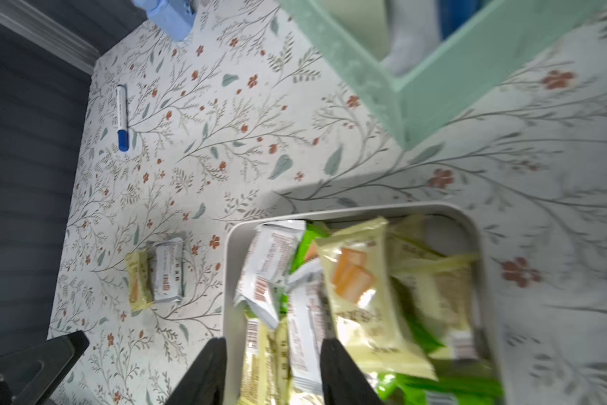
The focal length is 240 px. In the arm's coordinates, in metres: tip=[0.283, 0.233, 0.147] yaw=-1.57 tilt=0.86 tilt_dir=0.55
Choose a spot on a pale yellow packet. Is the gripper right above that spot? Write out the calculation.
Pale yellow packet: pixel (135, 259)
Going straight down, the gripper lands at: (337, 321)
Gap right in the picture ≈ -0.309 m
Gap up in the picture ≈ 0.047 m
Picture right, in the arm's axes = (cos(yaw), sin(yaw)) = (cos(-1.57), sin(-1.57)) = (0.001, -1.000)
Picture up, in the arm's axes = (-sin(yaw), cos(yaw)) = (1.000, 0.001)
Move = gap right * picture right + gap up * picture up = -0.309 * (0.001, -1.000) + 0.047 * (1.000, 0.001) = (0.047, 0.309) m
Target = tip + move = (0.283, 0.233) + (0.047, 0.309) = (0.330, 0.542) m
Length of the move = sqrt(0.047^2 + 0.309^2) = 0.313 m
Lined up (within 0.02 m)? 0.313 >= 0.02, so no
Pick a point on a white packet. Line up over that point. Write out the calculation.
White packet: pixel (277, 237)
Going straight down, the gripper lands at: (337, 321)
Gap right in the picture ≈ -0.058 m
Gap up in the picture ≈ 0.058 m
Picture right, in the arm's axes = (cos(yaw), sin(yaw)) = (cos(-1.57), sin(-1.57)) = (0.001, -1.000)
Picture up, in the arm's axes = (-sin(yaw), cos(yaw)) = (1.000, 0.001)
Move = gap right * picture right + gap up * picture up = -0.058 * (0.001, -1.000) + 0.058 * (1.000, 0.001) = (0.058, 0.058) m
Target = tip + move = (0.283, 0.233) + (0.058, 0.058) = (0.341, 0.291) m
Length of the move = sqrt(0.058^2 + 0.058^2) = 0.082 m
Lined up already (within 0.02 m)? 0.082 >= 0.02, so no
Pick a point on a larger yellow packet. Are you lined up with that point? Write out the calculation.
Larger yellow packet: pixel (376, 337)
Going straight down, the gripper lands at: (337, 321)
Gap right in the picture ≈ 0.023 m
Gap up in the picture ≈ -0.006 m
Picture right, in the arm's axes = (cos(yaw), sin(yaw)) = (cos(-1.57), sin(-1.57)) = (0.001, -1.000)
Picture up, in the arm's axes = (-sin(yaw), cos(yaw)) = (1.000, 0.001)
Move = gap right * picture right + gap up * picture up = 0.023 * (0.001, -1.000) + (-0.006) * (1.000, 0.001) = (-0.006, -0.023) m
Target = tip + move = (0.283, 0.233) + (-0.006, -0.023) = (0.277, 0.210) m
Length of the move = sqrt((-0.006)^2 + (-0.023)^2) = 0.024 m
Lined up (within 0.02 m)? 0.024 >= 0.02, so no
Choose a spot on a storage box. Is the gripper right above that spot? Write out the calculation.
Storage box: pixel (453, 235)
Going straight down, the gripper lands at: (337, 321)
Gap right in the picture ≈ 0.073 m
Gap up in the picture ≈ 0.055 m
Picture right, in the arm's axes = (cos(yaw), sin(yaw)) = (cos(-1.57), sin(-1.57)) = (0.001, -1.000)
Picture up, in the arm's axes = (-sin(yaw), cos(yaw)) = (1.000, 0.001)
Move = gap right * picture right + gap up * picture up = 0.073 * (0.001, -1.000) + 0.055 * (1.000, 0.001) = (0.055, -0.073) m
Target = tip + move = (0.283, 0.233) + (0.055, -0.073) = (0.338, 0.160) m
Length of the move = sqrt(0.055^2 + (-0.073)^2) = 0.091 m
Lined up (within 0.02 m)? 0.091 >= 0.02, so no
